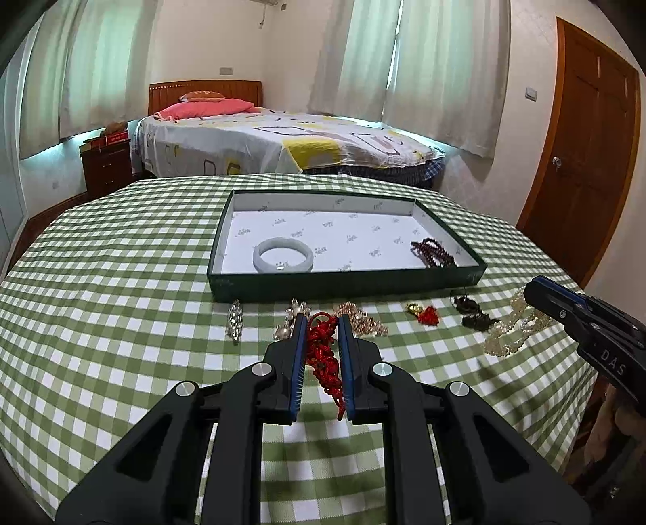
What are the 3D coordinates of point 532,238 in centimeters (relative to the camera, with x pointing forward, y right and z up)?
(136.4, 155.5, 16.0)

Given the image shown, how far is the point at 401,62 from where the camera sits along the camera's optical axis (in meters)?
1.358

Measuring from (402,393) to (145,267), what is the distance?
294mm

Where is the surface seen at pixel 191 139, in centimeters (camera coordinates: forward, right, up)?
(88.6, -57.6, 52.9)

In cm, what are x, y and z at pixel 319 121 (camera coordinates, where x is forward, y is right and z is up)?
(144.8, -2.6, 90.8)

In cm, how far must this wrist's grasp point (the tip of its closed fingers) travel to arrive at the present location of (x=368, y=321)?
10.4

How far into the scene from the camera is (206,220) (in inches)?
13.60

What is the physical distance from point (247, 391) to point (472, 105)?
1.859 meters

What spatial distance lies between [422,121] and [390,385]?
187.4 cm

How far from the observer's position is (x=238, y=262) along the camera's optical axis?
272mm

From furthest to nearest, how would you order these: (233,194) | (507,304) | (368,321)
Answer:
(233,194) > (507,304) > (368,321)

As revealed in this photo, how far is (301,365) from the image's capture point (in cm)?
8.4

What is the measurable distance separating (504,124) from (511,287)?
1.599m

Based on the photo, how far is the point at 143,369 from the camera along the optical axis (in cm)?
14.5

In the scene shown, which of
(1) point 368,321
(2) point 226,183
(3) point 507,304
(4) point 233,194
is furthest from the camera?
(2) point 226,183

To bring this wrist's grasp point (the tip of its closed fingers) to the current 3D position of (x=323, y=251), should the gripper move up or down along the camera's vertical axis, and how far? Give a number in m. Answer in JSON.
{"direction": "up", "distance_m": 0.046}

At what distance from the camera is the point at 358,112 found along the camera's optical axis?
175.7cm

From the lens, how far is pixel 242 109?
1.878m

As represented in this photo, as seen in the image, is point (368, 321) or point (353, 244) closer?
point (368, 321)

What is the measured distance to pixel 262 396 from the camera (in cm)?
6.8

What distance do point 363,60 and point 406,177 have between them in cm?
119.6

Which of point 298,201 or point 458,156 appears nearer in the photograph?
point 298,201

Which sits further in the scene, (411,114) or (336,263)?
(411,114)

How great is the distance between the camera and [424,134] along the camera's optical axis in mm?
1510

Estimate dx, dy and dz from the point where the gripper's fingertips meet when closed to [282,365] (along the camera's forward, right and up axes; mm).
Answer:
(-48, -14, -2)

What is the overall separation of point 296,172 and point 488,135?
4.712 feet

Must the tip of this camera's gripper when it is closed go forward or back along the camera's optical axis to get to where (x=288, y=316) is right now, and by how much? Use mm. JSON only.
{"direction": "forward", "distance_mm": 76}
